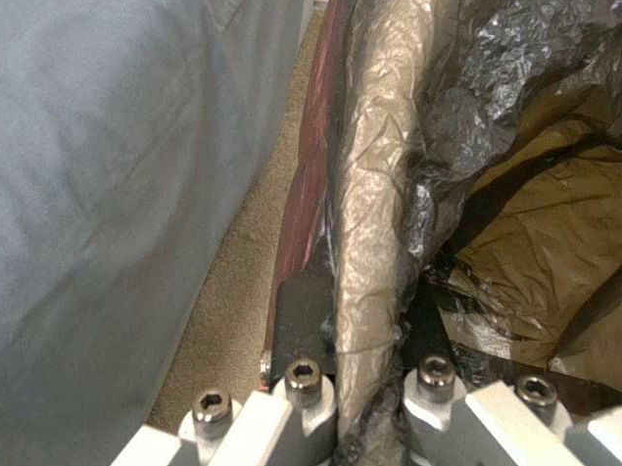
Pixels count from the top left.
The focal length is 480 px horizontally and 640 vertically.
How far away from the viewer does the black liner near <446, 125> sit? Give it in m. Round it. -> roughly 0.13 m
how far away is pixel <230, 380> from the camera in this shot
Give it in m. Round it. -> roughly 0.48 m
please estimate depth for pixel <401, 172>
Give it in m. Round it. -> roughly 0.11 m
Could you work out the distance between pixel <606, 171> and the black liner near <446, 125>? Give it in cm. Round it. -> roughly 12 cm
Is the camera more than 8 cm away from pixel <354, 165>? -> yes
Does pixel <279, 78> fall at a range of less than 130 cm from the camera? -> yes
